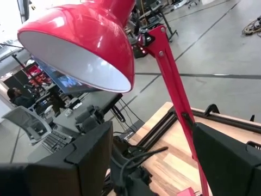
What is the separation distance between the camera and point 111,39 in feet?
0.504

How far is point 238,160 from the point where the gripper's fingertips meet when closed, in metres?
0.052

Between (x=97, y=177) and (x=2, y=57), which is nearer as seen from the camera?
(x=97, y=177)

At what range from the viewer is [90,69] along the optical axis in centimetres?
22.6

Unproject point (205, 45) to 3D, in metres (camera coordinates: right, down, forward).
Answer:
(1.655, -1.151, 3.802)

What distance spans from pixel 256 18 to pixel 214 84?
216.3 cm

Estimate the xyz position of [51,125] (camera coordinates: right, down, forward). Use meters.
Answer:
(-1.425, 0.496, 3.227)

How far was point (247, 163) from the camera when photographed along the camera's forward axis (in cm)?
6.0

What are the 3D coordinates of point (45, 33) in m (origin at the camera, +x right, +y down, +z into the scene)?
(-0.065, -0.050, 0.138)

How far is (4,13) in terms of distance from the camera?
3971 mm

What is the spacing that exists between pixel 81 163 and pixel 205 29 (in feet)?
17.242

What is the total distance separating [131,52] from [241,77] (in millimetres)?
2672

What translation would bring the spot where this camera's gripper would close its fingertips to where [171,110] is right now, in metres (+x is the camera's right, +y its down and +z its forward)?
(0.212, 0.049, 0.869)

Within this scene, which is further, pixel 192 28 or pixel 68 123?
pixel 192 28

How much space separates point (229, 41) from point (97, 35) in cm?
391.7

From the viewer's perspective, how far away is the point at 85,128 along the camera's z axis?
47.6cm

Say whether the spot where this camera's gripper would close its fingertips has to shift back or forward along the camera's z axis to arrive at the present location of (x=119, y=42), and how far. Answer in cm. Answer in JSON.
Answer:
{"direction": "forward", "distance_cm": 5.1}

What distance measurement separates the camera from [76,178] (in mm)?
57

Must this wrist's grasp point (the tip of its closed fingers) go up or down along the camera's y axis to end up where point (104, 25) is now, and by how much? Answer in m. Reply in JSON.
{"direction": "up", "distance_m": 0.084}

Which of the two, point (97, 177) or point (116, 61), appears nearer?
point (97, 177)

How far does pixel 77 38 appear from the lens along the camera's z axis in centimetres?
13.8

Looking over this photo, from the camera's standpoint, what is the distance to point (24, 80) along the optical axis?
4.788 metres

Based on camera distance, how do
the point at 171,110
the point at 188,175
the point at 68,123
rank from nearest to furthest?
the point at 188,175 → the point at 171,110 → the point at 68,123

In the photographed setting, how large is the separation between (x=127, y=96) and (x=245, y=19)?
3081 mm

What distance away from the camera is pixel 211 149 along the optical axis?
3.24 inches

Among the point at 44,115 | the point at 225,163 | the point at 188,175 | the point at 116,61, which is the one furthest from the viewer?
the point at 44,115

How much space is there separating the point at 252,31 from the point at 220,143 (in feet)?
13.059
